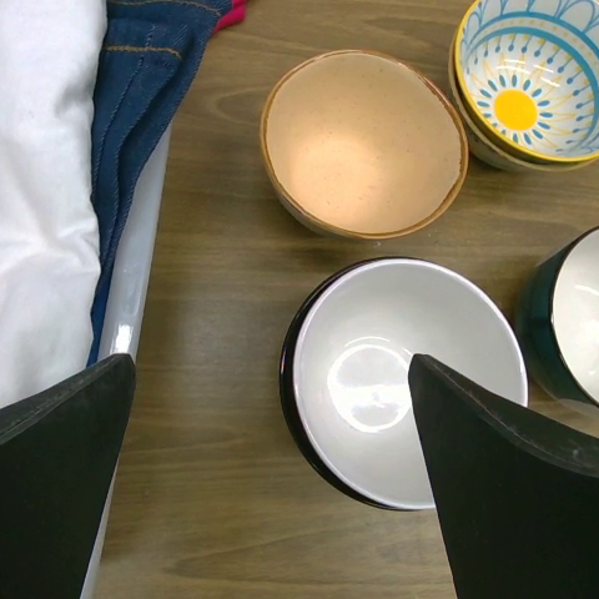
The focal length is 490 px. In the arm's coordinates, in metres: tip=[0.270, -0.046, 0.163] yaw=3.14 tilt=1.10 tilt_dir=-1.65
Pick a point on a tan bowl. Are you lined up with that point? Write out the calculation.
Tan bowl: pixel (365, 146)
Spot straight below the gripper: (244, 391)
Error right in the image ≈ 0.074 m
Error up in the image ≈ 0.154 m
Image right, in the arm's axes = (cos(yaw), sin(yaw)) = (cos(3.14), sin(3.14)) = (-1.000, 0.002)
Image up, in the arm's axes = (-sin(yaw), cos(yaw)) = (-0.002, -1.000)
Move = error right × image right + error up × image up = 0.074 × (-1.000, 0.002) + 0.154 × (-0.002, -1.000) = (-0.074, -0.154) m
New position = tip + move = (0.270, -0.046) + (-0.074, -0.154) = (0.196, -0.200) m
Distance to move = √((-0.074)² + (-0.154)²) = 0.171 m
Lined up (within 0.02 m)? 0.171 ≥ 0.02, so no
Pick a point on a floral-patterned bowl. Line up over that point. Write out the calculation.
Floral-patterned bowl: pixel (553, 71)
Spot straight below the gripper: (244, 391)
Error right in the image ≈ 0.204 m
Error up in the image ≈ 0.211 m
Image right, in the arm's axes = (cos(yaw), sin(yaw)) = (cos(3.14), sin(3.14)) = (-1.000, 0.002)
Image up, in the arm's axes = (-sin(yaw), cos(yaw)) = (-0.002, -1.000)
Move = error right × image right + error up × image up = 0.204 × (-1.000, 0.002) + 0.211 × (-0.002, -1.000) = (-0.204, -0.211) m
New position = tip + move = (0.270, -0.046) + (-0.204, -0.211) = (0.066, -0.257) m
Distance to move = √((-0.204)² + (-0.211)²) = 0.293 m
Lined up already (within 0.02 m)? 0.293 ≥ 0.02, so no
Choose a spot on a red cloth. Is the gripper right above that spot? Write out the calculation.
Red cloth: pixel (233, 19)
Spot straight below the gripper: (244, 391)
Error right in the image ≈ -0.011 m
Error up in the image ≈ 0.247 m
Image right, in the arm's axes = (cos(yaw), sin(yaw)) = (cos(3.14), sin(3.14)) = (-1.000, 0.002)
Image up, in the arm's axes = (-sin(yaw), cos(yaw)) = (-0.002, -1.000)
Move = error right × image right + error up × image up = -0.011 × (-1.000, 0.002) + 0.247 × (-0.002, -1.000) = (0.011, -0.247) m
New position = tip + move = (0.270, -0.046) + (0.011, -0.247) = (0.281, -0.293) m
Distance to move = √(0.011² + (-0.247)²) = 0.247 m
Lined up (within 0.02 m)? 0.247 ≥ 0.02, so no
